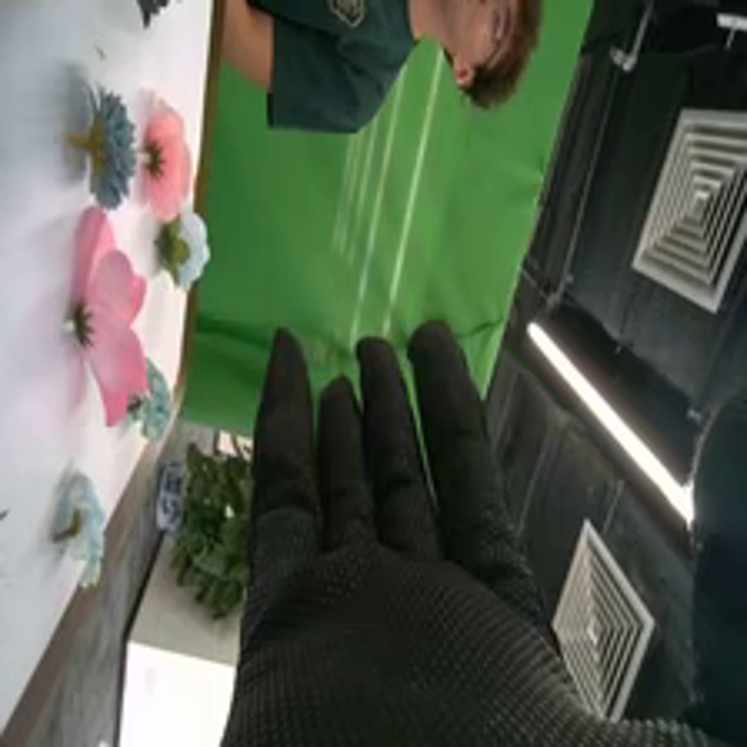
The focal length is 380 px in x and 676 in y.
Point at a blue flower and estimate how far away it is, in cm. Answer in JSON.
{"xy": [81, 518], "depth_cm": 23.7}
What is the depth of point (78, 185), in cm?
20.6
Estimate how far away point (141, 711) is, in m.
2.74
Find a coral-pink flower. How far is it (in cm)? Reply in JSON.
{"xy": [108, 298], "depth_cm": 21.6}
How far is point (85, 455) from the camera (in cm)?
25.8
